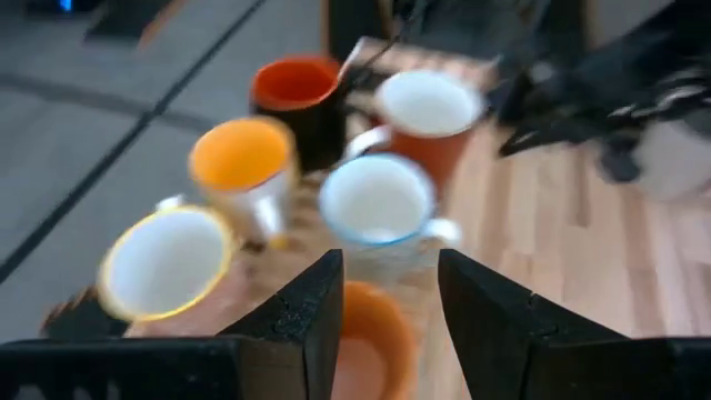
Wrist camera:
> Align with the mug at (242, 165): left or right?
left
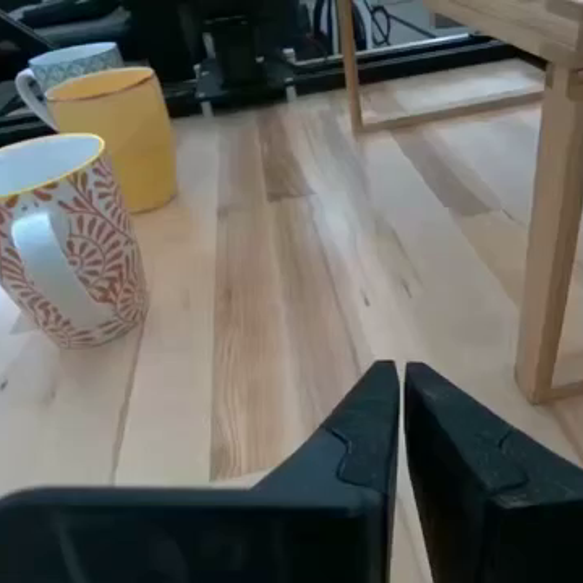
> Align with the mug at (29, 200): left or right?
left
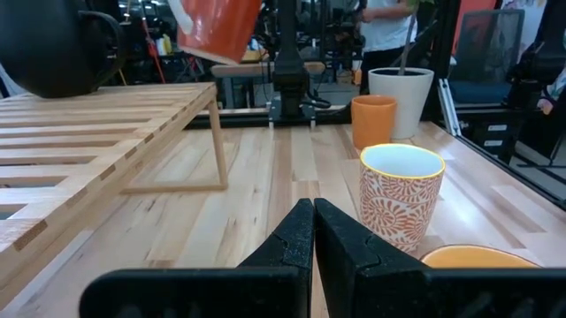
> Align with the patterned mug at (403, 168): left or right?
right
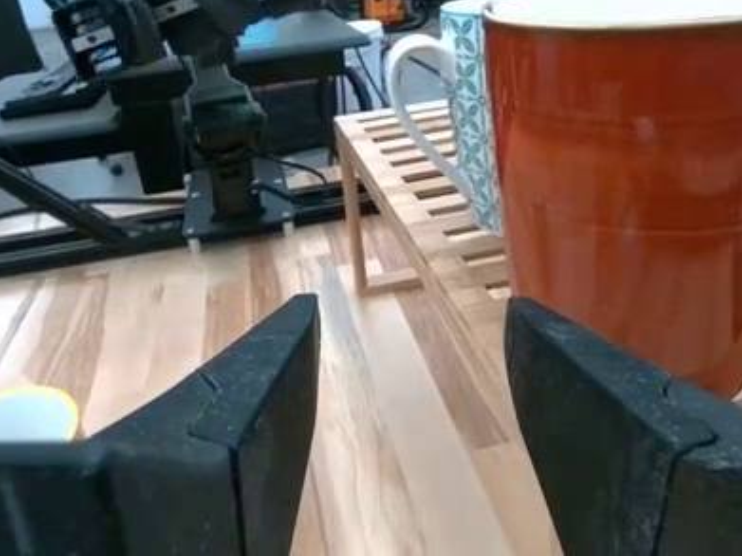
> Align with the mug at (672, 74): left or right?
right
